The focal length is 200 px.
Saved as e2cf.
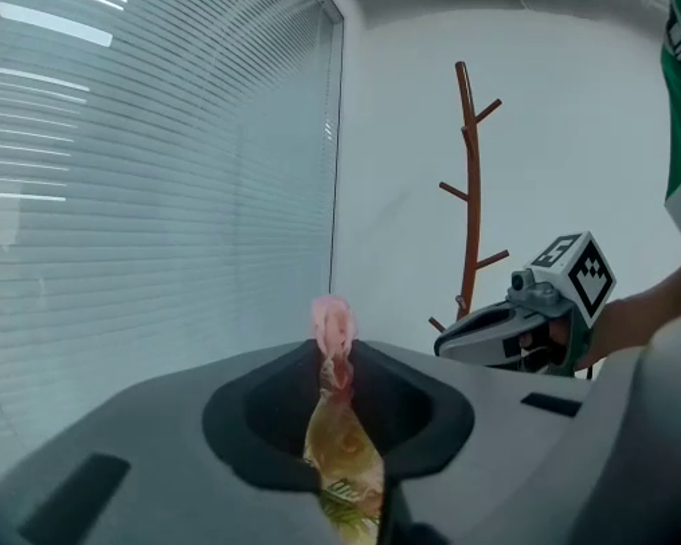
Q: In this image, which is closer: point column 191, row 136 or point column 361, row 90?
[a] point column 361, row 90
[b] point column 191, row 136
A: b
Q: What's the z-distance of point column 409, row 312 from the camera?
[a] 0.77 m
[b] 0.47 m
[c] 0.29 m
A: a
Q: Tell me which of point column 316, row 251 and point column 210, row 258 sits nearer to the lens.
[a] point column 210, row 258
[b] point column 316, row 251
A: a
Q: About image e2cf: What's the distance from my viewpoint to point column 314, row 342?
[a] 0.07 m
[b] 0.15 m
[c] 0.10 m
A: c
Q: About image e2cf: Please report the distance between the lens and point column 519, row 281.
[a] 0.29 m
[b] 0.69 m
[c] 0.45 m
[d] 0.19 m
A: d
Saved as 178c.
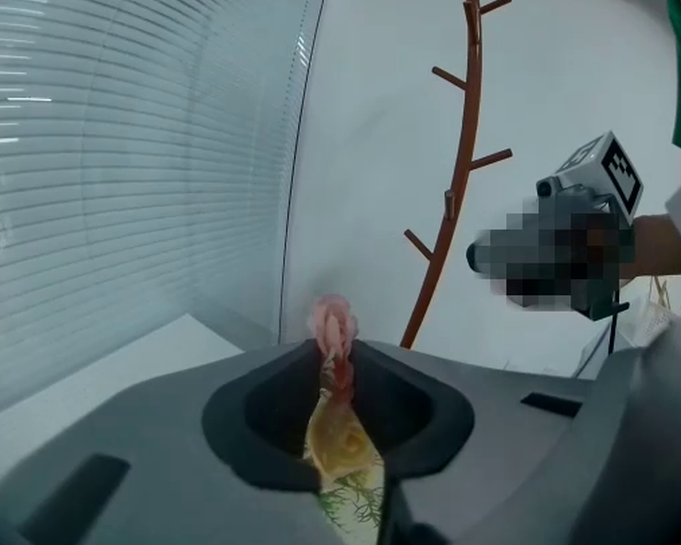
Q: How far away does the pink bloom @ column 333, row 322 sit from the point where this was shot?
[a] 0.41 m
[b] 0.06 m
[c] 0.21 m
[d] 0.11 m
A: d
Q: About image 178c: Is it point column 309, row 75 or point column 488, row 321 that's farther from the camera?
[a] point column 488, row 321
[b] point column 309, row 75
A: a
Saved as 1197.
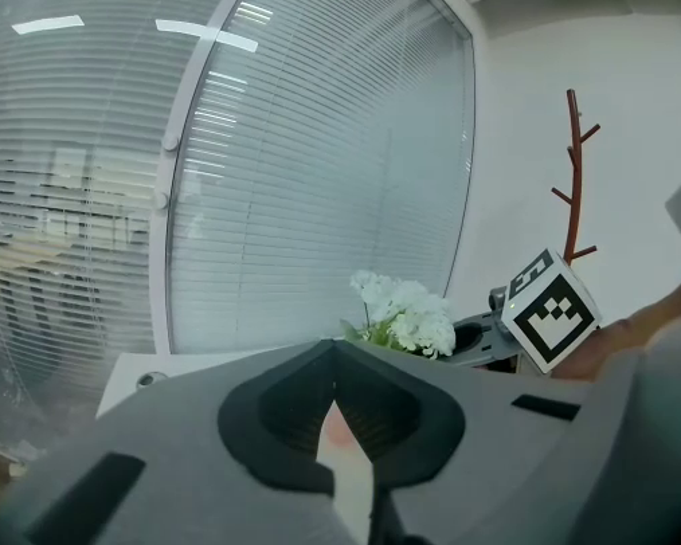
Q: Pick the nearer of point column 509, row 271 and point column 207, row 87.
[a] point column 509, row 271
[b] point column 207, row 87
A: b
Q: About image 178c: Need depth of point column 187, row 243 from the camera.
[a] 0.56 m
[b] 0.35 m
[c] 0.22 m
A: b
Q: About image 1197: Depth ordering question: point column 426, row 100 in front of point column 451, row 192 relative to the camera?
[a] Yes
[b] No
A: a
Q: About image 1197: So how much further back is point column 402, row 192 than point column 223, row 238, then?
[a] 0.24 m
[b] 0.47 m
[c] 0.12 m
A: a
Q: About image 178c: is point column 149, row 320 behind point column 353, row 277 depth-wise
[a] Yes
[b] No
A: b
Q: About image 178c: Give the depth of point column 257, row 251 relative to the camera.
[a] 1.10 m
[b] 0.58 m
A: b
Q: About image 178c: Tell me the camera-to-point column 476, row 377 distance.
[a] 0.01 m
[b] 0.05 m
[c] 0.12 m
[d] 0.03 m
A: b
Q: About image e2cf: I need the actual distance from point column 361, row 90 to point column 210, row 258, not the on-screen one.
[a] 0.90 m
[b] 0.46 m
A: a
